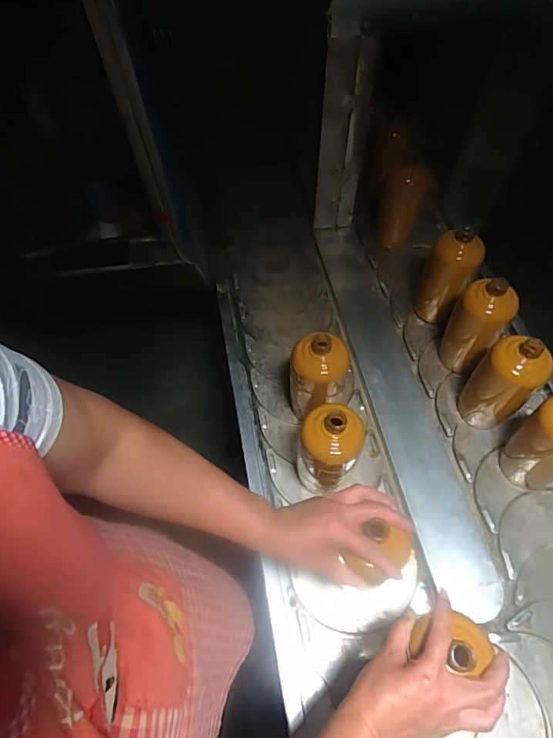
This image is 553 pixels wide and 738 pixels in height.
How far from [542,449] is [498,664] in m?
0.311

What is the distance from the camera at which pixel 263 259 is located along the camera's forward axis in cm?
97.4

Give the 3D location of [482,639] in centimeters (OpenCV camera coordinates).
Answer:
(20.4, 26.7, 45.1)

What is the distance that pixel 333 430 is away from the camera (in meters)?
0.551

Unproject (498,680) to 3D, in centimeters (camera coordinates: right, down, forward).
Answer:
(19.9, 27.9, 40.8)

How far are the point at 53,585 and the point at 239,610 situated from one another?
466 mm

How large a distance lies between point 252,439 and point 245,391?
0.091 metres

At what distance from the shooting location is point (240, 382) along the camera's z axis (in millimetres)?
778

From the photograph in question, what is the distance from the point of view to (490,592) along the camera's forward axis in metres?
0.597

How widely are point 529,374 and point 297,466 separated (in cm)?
34.5

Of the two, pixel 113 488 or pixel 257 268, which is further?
pixel 257 268

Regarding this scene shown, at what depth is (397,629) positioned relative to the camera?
0.453 meters

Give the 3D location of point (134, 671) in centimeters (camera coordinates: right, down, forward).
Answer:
(-11.5, 24.3, 36.6)

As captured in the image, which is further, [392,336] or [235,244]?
[235,244]

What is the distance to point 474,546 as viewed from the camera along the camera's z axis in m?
0.628

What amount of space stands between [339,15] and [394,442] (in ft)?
1.991

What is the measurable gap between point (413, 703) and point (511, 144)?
0.956 m

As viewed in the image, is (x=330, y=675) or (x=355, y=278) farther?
(x=355, y=278)

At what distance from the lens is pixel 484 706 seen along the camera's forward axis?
1.324 ft

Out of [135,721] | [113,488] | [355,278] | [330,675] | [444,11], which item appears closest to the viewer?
[135,721]

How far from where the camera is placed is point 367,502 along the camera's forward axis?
502mm

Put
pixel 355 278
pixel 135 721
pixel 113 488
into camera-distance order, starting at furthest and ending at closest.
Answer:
pixel 355 278 → pixel 113 488 → pixel 135 721

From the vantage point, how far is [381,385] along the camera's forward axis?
768mm
